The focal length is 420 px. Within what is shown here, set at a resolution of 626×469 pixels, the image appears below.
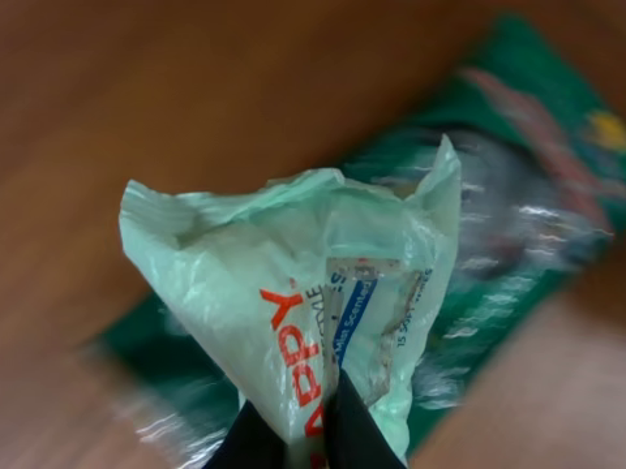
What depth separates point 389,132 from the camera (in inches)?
9.54

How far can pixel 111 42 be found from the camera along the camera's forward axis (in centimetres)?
22.7

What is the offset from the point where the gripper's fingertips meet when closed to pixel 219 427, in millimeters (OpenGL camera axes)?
(-43, -57, -104)

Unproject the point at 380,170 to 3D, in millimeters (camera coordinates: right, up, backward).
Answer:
(37, 36, -234)

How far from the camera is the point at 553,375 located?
0.761 feet

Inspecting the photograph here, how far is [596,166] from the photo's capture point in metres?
0.26

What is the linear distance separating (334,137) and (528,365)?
0.16m

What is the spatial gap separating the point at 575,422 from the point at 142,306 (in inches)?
9.27

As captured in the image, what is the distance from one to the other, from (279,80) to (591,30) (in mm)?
217

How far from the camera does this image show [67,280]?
7.90 inches

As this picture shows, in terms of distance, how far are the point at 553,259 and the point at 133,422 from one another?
0.24m

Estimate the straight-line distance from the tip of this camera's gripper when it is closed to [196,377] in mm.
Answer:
125

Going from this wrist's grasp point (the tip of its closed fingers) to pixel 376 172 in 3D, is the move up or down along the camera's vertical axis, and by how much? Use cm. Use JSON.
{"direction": "up", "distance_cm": 6.9}

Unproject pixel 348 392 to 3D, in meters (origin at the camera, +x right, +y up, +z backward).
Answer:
(0.007, -0.030, -0.079)

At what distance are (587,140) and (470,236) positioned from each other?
106 millimetres

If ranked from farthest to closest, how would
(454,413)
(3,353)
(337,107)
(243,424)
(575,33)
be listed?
(575,33) → (337,107) → (454,413) → (3,353) → (243,424)

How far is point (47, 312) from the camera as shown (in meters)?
0.20

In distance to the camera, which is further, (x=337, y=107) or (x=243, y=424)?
(x=337, y=107)

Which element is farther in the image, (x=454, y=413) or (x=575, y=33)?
(x=575, y=33)

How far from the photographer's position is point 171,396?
19.9 cm

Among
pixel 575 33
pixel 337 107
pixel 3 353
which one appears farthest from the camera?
pixel 575 33

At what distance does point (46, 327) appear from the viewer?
19.5 centimetres

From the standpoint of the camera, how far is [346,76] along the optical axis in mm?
247

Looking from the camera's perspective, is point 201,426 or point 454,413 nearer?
point 201,426

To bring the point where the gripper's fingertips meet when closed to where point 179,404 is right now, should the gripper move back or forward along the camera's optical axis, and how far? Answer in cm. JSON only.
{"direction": "forward", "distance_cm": 10.4}

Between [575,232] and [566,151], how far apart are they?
0.167ft

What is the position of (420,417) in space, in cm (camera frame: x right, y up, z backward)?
(5.4, -9.3, -21.5)
